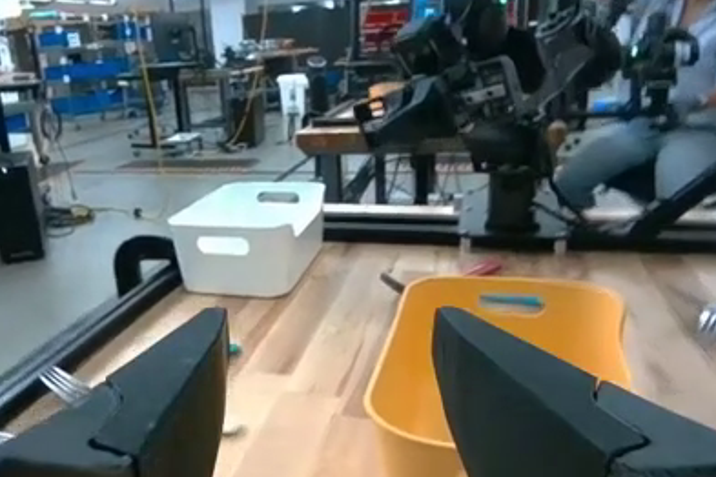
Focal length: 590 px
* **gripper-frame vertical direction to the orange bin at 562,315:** down
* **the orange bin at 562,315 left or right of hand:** right
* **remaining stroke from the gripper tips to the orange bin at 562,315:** 27.9cm
